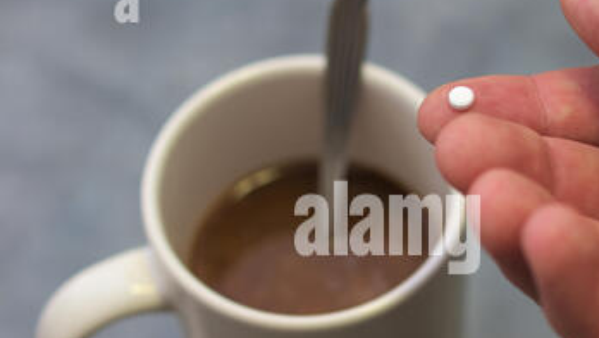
Prompt: The point at <534, 209> vs the point at <43, 235>, which is nearer the lens?
Response: The point at <534, 209> and the point at <43, 235> differ in depth, and the closer of them is the point at <534, 209>.

Prompt: How long would a straight line from the point at <534, 209> to the mug handle at <95, 314> be? No need to be exact.
Response: Straight-line distance, the point at <534, 209> to the mug handle at <95, 314>: 12 centimeters.

Prompt: distance from the point at <43, 235> to the rim of mug at <214, 295>? No need to be exact.
Response: Taking depth into account, the point at <43, 235> and the rim of mug at <214, 295> are 14 centimeters apart.

Prompt: Any idea how far the point at <45, 12> is from the point at <524, 59>? No need to be exact.
Response: Going straight from the point at <45, 12> to the point at <524, 59> covers 17 centimeters.

Prompt: Give me the range from the camera to the rim of mug at <214, 295>. No need to be exact.
Response: The rim of mug at <214, 295> appears at a camera distance of 35 centimeters.

